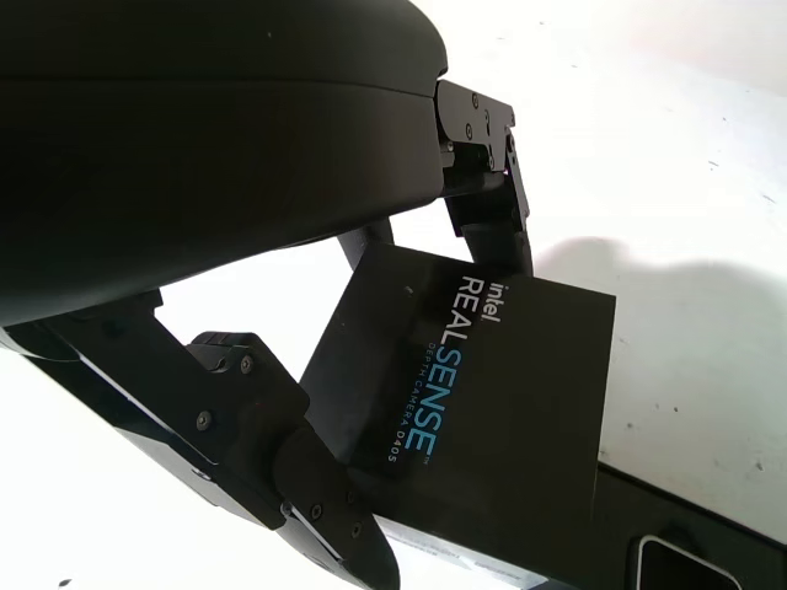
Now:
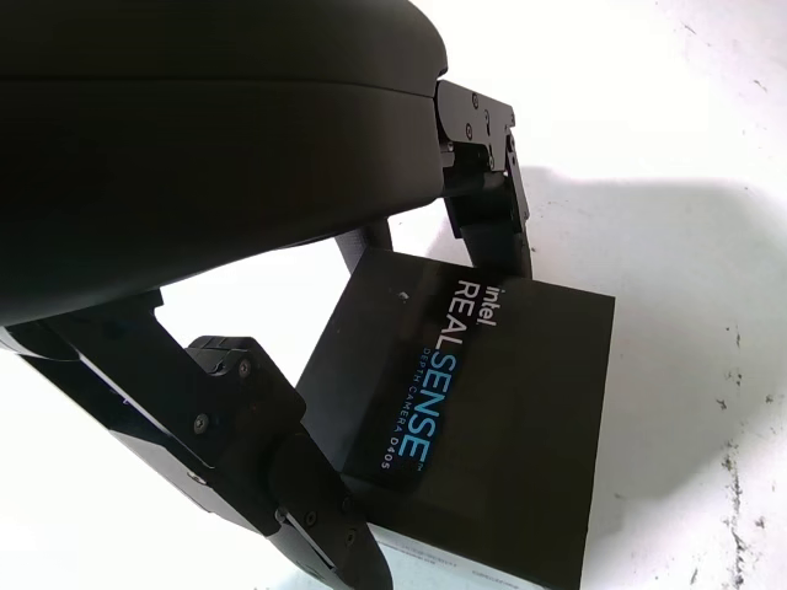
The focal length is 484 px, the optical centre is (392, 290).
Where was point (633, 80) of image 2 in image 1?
[729, 249]
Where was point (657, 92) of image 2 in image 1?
[754, 260]
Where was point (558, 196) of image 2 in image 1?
[686, 357]
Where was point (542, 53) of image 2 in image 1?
[641, 226]
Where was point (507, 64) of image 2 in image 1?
[612, 236]
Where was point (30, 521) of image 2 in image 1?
out of view
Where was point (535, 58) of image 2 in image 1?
[636, 231]
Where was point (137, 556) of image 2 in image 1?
out of view
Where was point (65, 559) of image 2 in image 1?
out of view
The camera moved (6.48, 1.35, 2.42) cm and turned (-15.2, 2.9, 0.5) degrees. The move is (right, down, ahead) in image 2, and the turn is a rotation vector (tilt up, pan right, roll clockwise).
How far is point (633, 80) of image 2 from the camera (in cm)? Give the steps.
Match in image 1: (729, 249)
Lens distortion: small
With the camera's turn undone = (729, 249) rotated by (15.2, -2.9, -0.5) degrees = (712, 114)
Parallax in x = 712 - 633 = 79 px
Pixels from centre = 712 - 392 = 320 px
Depth = (focal length * move right - pixels from centre * move ahead) / parallax = (484 * 6.48 - 320 * 2.42) / 79 = (3136.32 - 774.4) / 79 = 2361.92 / 79 = 29.9 cm
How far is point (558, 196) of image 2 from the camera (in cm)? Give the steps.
Match in image 1: (686, 357)
Lens distortion: small
With the camera's turn undone = (686, 357) rotated by (15.2, -2.9, -0.5) degrees = (653, 225)
Parallax in x = 653 - 558 = 95 px
Pixels from centre = 653 - 392 = 261 px
Depth = (focal length * move right - pixels from centre * move ahead) / parallax = (484 * 6.48 - 261 * 2.42) / 95 = (3136.32 - 631.62) / 95 = 2504.7 / 95 = 26.4 cm
